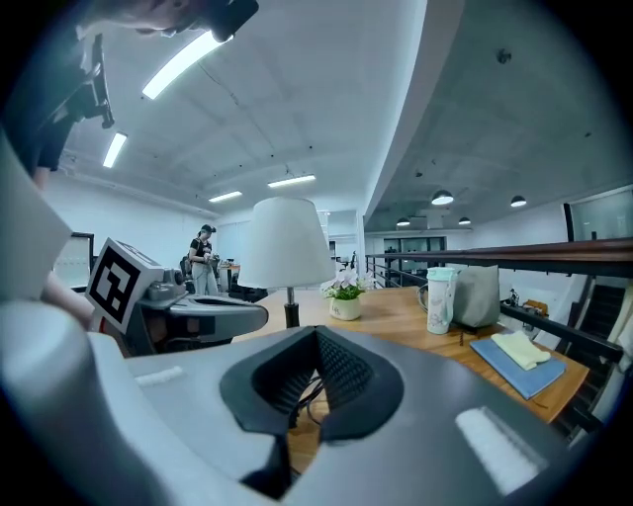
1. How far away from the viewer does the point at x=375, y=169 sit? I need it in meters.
2.23 m
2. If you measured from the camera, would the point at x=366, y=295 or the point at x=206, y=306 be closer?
the point at x=206, y=306
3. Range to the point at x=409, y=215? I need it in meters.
5.18 m
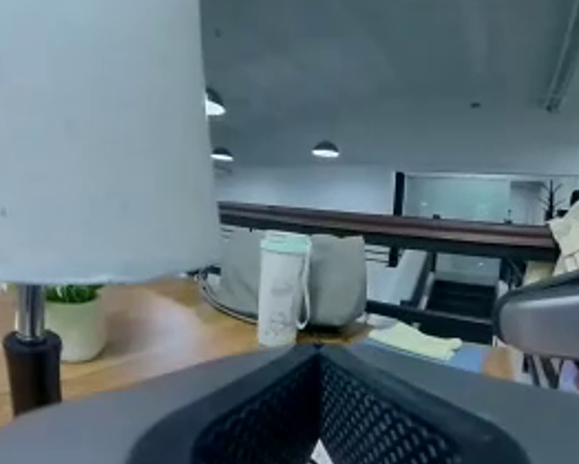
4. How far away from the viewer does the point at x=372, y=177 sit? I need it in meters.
5.73 m
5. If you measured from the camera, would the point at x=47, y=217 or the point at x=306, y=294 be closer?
the point at x=47, y=217
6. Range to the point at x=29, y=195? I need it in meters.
0.08 m
